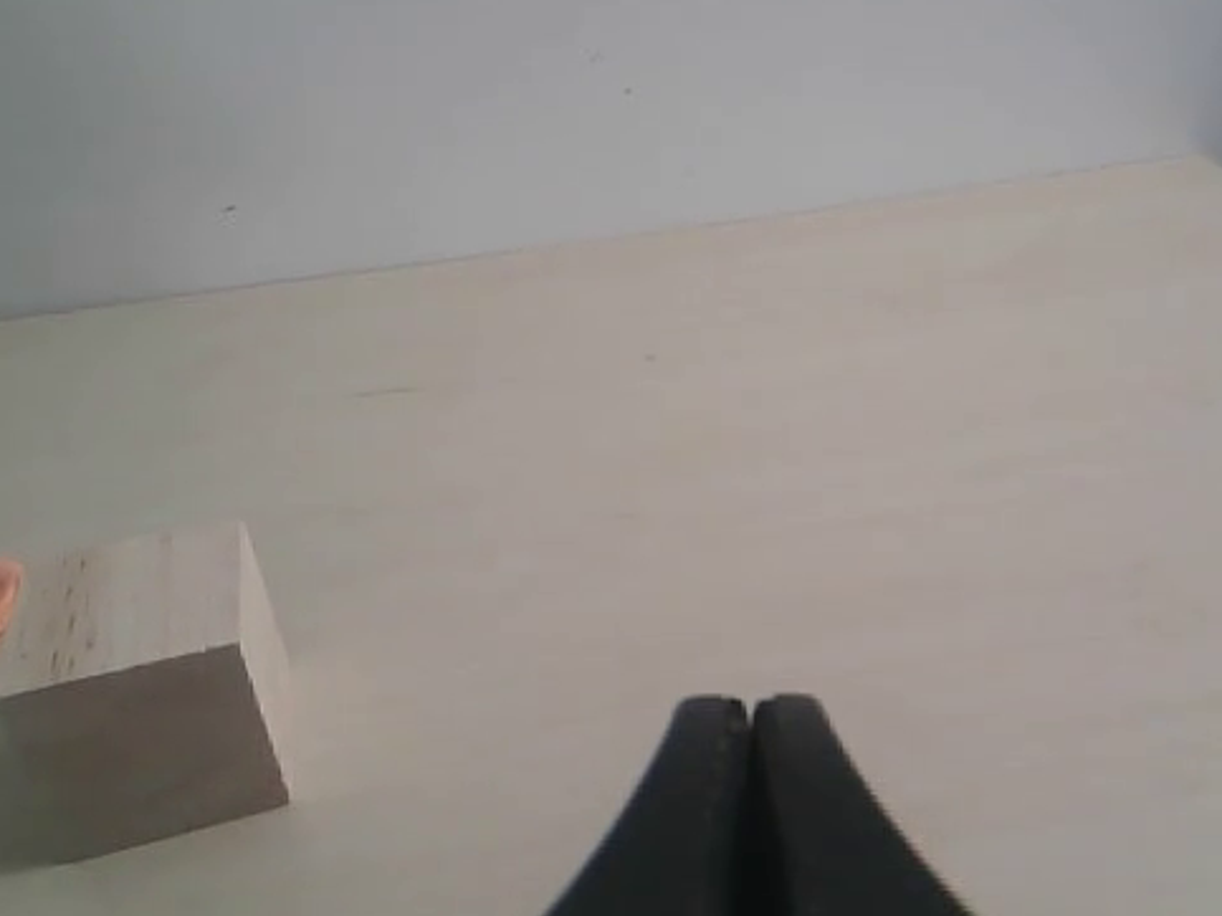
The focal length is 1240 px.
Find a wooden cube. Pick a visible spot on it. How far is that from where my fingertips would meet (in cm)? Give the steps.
Where the fingertips would meet: pixel (753, 790), depth ≈ 12.0 cm
Wooden cube: pixel (142, 661), depth ≈ 31.7 cm
Ahead = object depth - fingertip depth = 31.7 - 12.0 = 19.7 cm
Right of the fingertips ≈ -15.1 cm
Down from the fingertips ≈ 2.2 cm
Total distance = sqrt(ahead^2 + right^2 + down^2) = sqrt(19.7^2 + (-15.1)^2 + 2.2^2) = 24.9 cm
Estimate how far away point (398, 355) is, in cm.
58.7
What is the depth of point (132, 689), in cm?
31.8
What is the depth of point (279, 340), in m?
0.61
